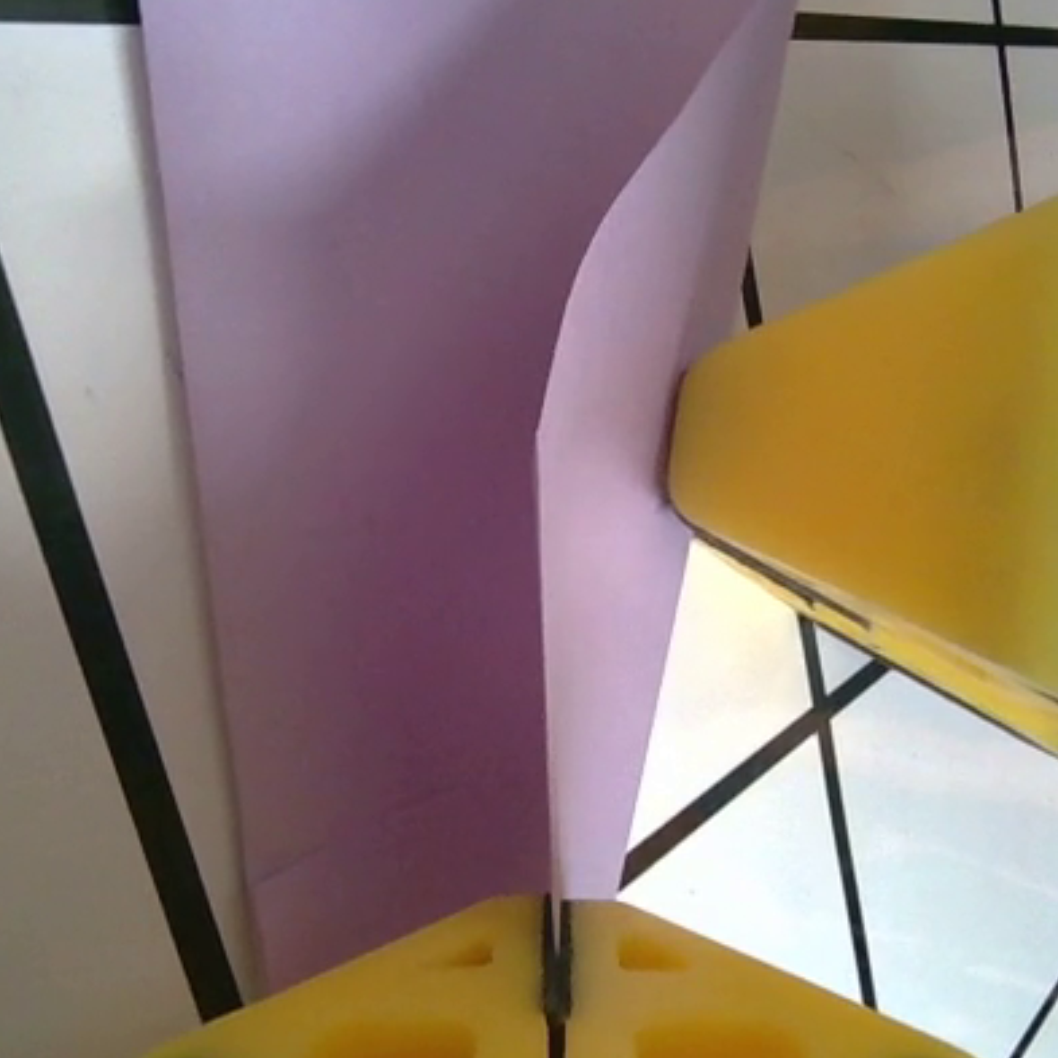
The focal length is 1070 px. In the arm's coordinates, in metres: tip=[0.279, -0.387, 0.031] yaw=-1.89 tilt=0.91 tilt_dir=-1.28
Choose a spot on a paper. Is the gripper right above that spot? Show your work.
Paper: pixel (389, 397)
Going straight down, the gripper lands at: (406, 900)
Error right in the picture ≈ -0.002 m
Error up in the picture ≈ 0.052 m
Picture right, in the arm's axes = (cos(yaw), sin(yaw)) = (cos(-1.89), sin(-1.89)) = (-0.314, -0.949)
Picture up, in the arm's axes = (-sin(yaw), cos(yaw)) = (0.949, -0.314)
Move = error right * picture right + error up * picture up = -0.002 * (-0.314, -0.949) + 0.052 * (0.949, -0.314) = (0.050, -0.014) m
New position = tip + move = (0.279, -0.387) + (0.050, -0.014) = (0.329, -0.401) m
Length of the move = sqrt(0.050^2 + (-0.014)^2) = 0.052 m
Lined up (within 0.02 m)? 0.052 >= 0.02, so no
